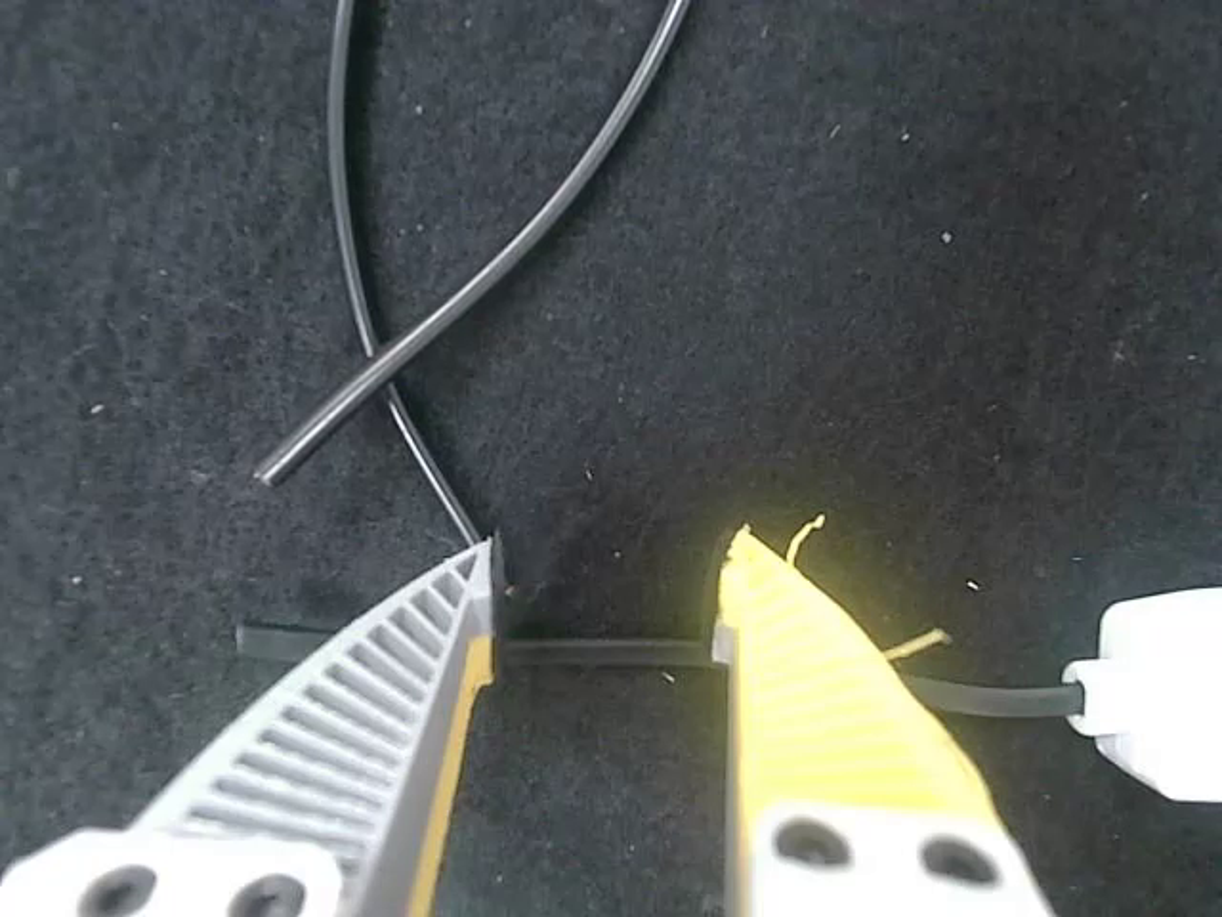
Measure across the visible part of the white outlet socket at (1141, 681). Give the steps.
Real size ≈ 2.9 cm
Edge pixels: (1141, 598), (1141, 782)
Size in pixels = 782 - 598 = 184 px
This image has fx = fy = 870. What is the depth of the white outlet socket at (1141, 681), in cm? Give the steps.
Depth = focal length × real size / size in pixels = 870 × 2.9 / 184 = 13.7 cm
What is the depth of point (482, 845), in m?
0.145
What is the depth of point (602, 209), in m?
0.140
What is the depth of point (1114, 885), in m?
0.151
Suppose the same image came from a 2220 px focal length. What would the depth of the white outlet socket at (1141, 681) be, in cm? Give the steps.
Depth = focal length × real size / size in pixels = 2220 × 2.9 / 184 = 35.0 cm
